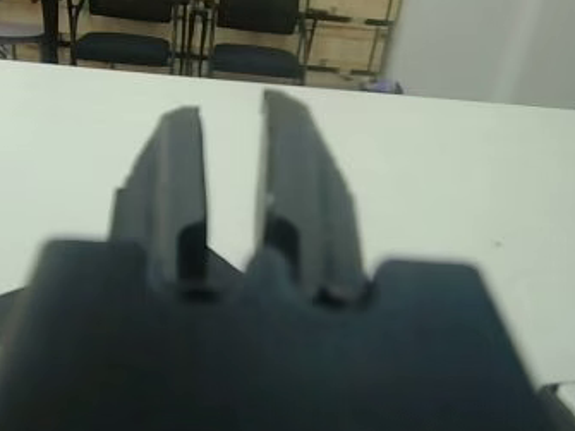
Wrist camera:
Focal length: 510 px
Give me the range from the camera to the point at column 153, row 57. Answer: 211.9 cm
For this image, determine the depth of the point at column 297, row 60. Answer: 238.4 cm
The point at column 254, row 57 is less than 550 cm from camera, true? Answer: yes
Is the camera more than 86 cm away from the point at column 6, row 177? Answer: no
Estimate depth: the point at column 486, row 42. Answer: 236.7 cm
